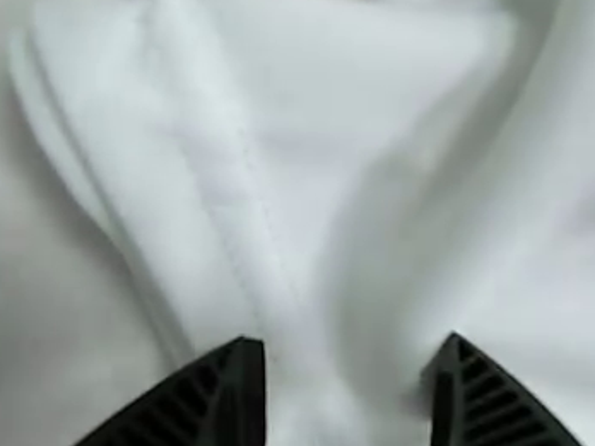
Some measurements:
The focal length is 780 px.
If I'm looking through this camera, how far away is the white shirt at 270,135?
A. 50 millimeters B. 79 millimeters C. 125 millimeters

C.

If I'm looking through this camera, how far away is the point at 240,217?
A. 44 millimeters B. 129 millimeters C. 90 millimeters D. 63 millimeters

B.

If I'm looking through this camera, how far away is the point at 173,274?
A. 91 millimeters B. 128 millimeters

B.

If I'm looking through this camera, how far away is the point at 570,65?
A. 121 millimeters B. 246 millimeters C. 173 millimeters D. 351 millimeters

A.

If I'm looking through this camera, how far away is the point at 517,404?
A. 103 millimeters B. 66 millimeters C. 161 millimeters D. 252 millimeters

A.

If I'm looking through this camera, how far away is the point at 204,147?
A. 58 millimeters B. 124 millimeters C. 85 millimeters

B.

